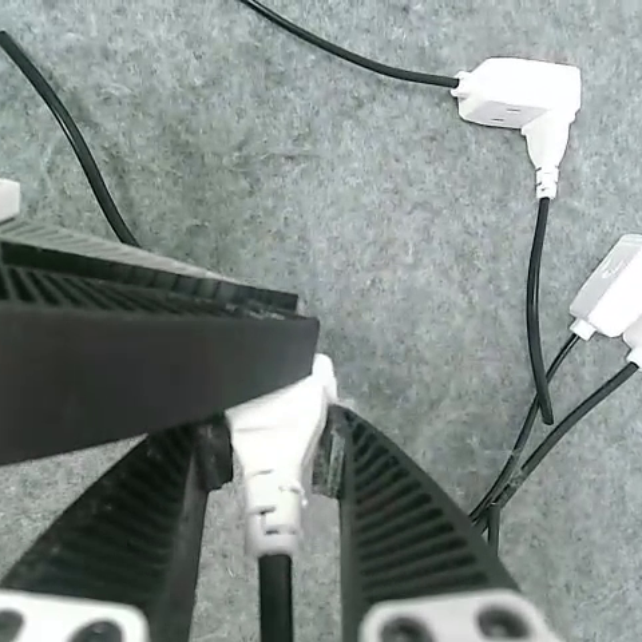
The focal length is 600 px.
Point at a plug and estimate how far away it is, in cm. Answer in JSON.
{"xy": [531, 96], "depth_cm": 27.3}
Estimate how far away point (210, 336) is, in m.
0.10
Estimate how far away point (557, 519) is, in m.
0.31
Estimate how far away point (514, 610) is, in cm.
7.6
